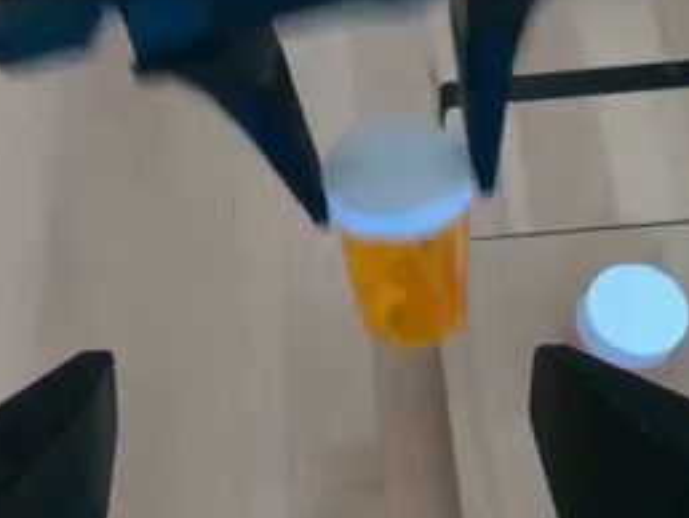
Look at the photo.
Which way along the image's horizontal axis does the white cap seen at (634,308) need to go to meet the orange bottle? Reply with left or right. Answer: Left.
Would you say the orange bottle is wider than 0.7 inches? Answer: Yes.
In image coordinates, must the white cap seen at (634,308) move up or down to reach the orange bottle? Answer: Up.
